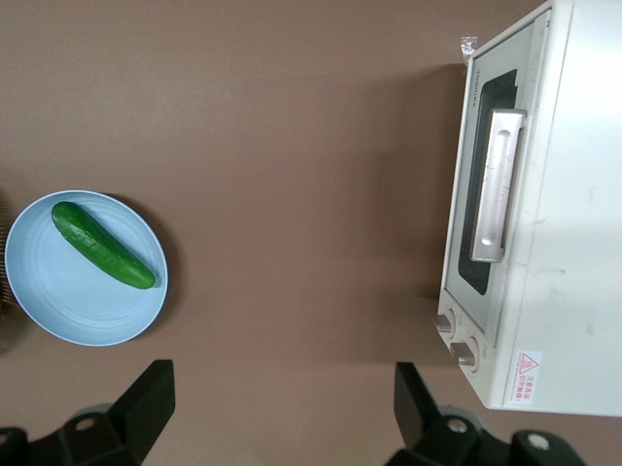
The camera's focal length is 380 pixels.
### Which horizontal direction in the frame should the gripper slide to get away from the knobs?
Left.

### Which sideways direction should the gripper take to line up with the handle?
Right.

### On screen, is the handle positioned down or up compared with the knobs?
Up.

